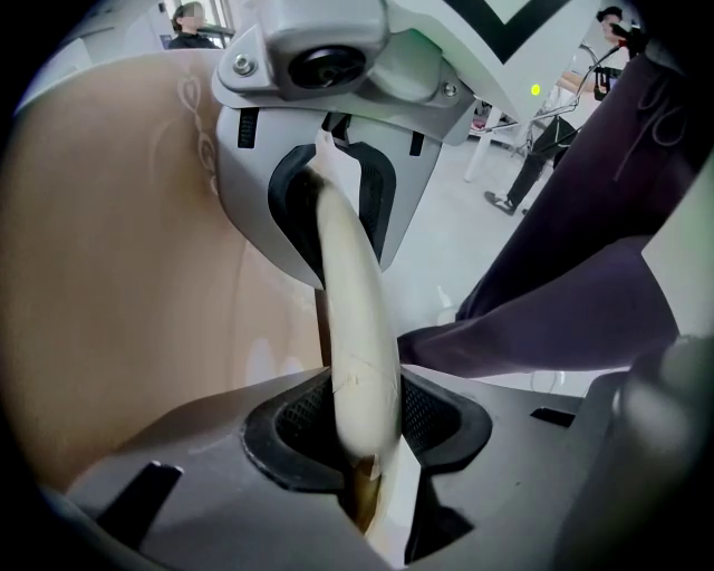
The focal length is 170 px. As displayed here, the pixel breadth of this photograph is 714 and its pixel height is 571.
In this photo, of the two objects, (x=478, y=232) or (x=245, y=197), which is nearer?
(x=245, y=197)

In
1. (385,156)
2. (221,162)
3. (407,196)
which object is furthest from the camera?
(407,196)

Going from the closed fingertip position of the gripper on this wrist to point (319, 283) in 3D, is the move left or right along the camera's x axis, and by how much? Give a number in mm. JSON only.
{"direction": "left", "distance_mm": 39}

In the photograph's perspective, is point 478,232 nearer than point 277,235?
No

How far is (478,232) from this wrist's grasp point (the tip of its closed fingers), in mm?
1235

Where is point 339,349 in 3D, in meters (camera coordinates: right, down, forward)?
(-0.010, 0.031, 0.077)

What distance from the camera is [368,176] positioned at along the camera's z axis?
9.5cm

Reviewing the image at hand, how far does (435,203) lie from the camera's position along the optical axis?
3.466 feet

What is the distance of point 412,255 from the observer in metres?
0.920

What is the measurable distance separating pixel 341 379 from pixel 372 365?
17 mm

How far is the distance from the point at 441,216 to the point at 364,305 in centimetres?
117.2

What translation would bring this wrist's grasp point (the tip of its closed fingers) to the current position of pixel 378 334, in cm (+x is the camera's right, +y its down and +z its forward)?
(0.0, -3.1, -3.6)

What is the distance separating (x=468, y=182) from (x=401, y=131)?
1.610 metres

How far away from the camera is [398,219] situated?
0.103 meters

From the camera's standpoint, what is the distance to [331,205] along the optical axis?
3.80 inches

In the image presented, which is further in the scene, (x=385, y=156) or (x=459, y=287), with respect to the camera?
(x=459, y=287)

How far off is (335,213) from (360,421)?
0.360ft

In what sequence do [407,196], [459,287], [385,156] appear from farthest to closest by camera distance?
[459,287] → [407,196] → [385,156]

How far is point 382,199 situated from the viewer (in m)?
0.091

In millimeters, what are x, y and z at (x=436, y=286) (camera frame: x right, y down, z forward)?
(408, 10, 861)

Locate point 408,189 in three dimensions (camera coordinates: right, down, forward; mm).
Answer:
(27, -54, 87)

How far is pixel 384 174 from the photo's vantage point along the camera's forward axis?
80mm

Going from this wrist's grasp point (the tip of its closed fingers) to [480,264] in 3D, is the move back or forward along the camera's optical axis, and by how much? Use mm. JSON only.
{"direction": "forward", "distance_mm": 795}

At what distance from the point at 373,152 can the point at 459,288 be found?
954 millimetres

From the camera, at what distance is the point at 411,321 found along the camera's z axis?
2.643ft

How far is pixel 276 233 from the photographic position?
0.086 m
